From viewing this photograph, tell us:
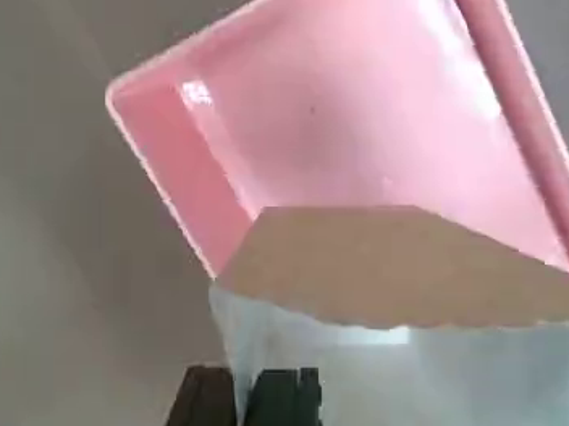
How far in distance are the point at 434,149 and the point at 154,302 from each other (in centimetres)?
27.4

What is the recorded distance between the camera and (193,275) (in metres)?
0.54

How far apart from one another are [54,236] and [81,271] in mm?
39

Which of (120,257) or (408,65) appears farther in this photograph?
(120,257)

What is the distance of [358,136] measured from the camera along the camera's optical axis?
47.9cm

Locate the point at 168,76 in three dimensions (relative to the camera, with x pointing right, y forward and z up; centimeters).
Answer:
(-8.4, 45.7, 10.0)

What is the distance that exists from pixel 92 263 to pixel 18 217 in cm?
7.6

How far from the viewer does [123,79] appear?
390 mm

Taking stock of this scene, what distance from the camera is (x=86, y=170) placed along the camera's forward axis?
52.3 centimetres

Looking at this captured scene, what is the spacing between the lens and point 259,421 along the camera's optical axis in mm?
121

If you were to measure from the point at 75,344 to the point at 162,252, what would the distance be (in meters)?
0.13

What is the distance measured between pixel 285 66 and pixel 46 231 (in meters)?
0.26

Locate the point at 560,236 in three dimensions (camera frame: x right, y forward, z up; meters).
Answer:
(0.213, 0.479, -0.018)

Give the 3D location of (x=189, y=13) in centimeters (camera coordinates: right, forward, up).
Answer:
(-7.1, 46.9, 15.0)

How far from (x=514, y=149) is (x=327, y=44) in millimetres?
160

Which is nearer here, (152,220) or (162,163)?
(162,163)

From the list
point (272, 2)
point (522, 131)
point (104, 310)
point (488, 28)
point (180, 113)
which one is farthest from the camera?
point (104, 310)

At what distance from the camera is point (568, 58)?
440 millimetres

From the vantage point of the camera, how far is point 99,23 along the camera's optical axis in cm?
48.2

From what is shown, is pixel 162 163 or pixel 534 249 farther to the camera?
pixel 534 249

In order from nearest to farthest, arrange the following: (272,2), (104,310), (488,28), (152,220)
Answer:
(272,2) < (488,28) < (152,220) < (104,310)

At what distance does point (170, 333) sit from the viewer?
0.56 meters

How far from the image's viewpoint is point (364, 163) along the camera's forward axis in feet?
1.59
